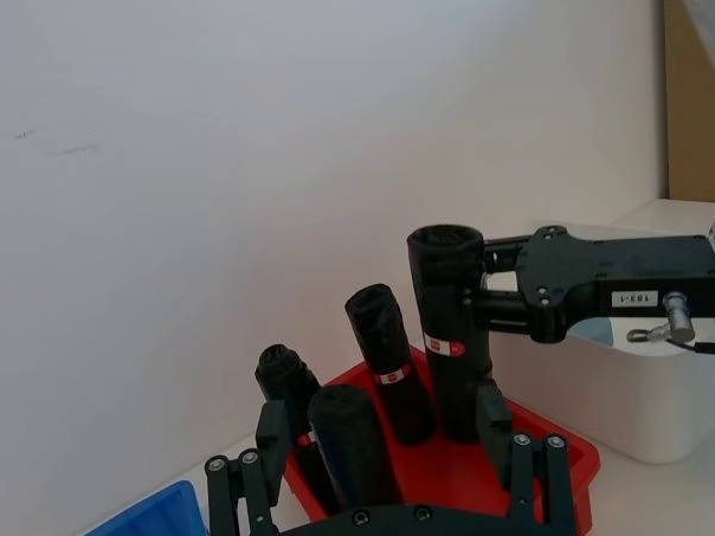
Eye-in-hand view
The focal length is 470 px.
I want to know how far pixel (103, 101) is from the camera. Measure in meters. Approx. 0.415 m
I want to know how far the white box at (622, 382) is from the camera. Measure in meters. Approx. 0.336 m
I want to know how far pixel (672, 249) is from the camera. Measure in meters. Approx. 0.243 m
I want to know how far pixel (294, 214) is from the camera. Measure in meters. Approx. 0.519 m
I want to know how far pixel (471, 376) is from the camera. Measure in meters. Approx. 0.312 m
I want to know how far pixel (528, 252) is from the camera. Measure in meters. Approx. 0.269 m
